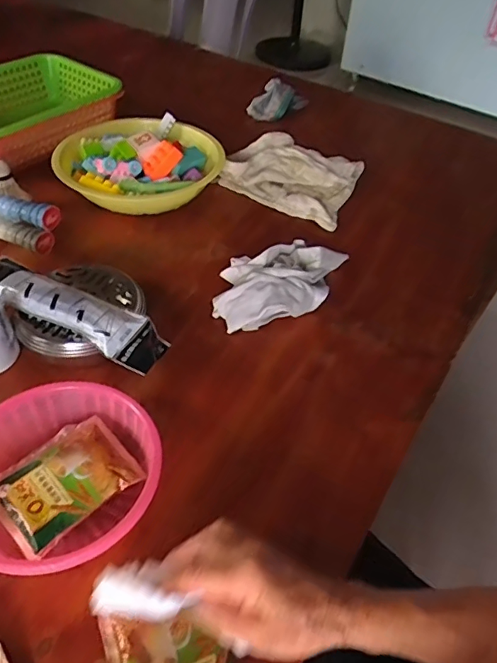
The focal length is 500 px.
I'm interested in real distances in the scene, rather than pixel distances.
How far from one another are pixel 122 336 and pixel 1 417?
0.135 meters

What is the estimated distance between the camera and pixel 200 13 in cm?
170.6

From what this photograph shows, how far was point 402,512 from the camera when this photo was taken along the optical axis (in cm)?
163.6

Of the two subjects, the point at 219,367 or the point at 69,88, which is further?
the point at 69,88

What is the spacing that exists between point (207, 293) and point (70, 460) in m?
0.270

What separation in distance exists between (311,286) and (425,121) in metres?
0.545

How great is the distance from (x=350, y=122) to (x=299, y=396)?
63.9 cm

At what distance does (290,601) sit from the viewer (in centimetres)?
33.6

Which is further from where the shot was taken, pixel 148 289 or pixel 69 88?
pixel 69 88

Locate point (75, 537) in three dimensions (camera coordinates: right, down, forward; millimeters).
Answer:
(-146, 174, 422)

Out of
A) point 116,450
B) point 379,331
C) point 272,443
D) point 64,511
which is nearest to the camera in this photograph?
point 64,511

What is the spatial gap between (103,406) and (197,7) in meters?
1.726

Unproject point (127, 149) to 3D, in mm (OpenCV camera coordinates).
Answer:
(-182, -274, 751)

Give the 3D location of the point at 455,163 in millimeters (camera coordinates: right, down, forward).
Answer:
(396, -320, 955)

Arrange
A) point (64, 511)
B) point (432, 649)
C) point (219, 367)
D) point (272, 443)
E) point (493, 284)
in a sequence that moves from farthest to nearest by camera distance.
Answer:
1. point (493, 284)
2. point (219, 367)
3. point (272, 443)
4. point (64, 511)
5. point (432, 649)

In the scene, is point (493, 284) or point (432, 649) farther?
point (493, 284)

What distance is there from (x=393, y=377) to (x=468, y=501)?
1.264 metres

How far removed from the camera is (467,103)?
2125 millimetres

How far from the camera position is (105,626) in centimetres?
36.7

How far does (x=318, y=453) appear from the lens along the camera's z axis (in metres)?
0.511

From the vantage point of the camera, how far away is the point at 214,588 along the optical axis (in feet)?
1.135

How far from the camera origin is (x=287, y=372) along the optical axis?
1.898 ft

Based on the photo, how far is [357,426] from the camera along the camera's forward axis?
53.4cm
